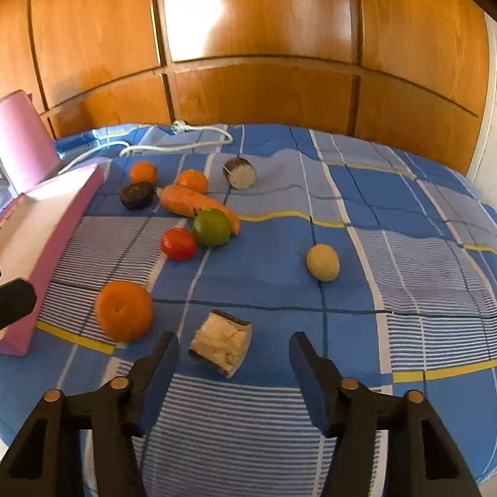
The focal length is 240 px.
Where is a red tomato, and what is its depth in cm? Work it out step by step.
Location: (179, 244)
Edge pixels: (178, 228), (178, 259)
Span in the image = 259 - 228 = 31 px
Real span ≈ 2.6 cm
Depth = focal length × real span / span in the image = 240 × 2.6 / 31 = 20.1 cm
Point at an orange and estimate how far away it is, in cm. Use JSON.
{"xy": [124, 308], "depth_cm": 13.3}
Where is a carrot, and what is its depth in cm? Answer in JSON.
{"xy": [180, 200], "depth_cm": 22.5}
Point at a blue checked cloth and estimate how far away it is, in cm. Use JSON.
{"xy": [434, 305], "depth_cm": 14.3}
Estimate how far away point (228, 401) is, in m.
0.120
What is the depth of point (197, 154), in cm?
31.9
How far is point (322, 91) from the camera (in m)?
0.354
